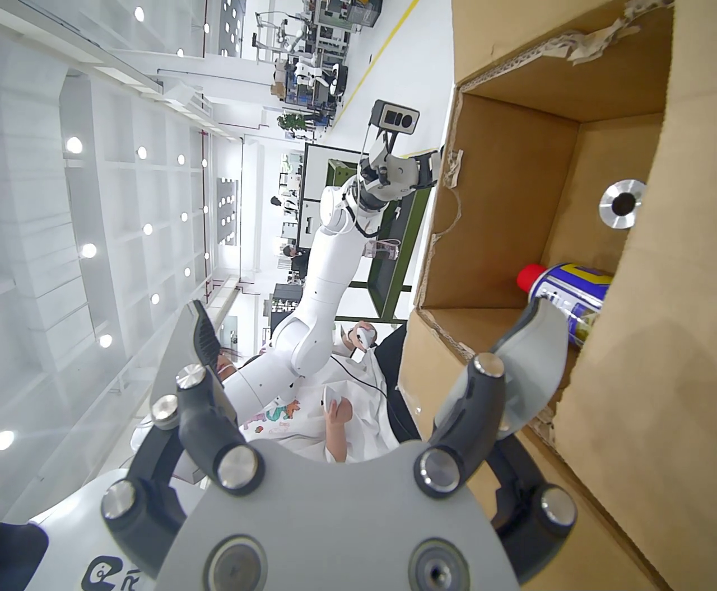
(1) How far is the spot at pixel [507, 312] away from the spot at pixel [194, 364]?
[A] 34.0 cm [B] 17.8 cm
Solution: A
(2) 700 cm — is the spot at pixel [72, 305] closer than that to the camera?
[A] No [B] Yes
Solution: B
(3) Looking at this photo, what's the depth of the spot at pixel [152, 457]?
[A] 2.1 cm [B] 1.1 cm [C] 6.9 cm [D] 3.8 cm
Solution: C
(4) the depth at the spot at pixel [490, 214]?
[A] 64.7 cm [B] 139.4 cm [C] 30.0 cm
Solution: C
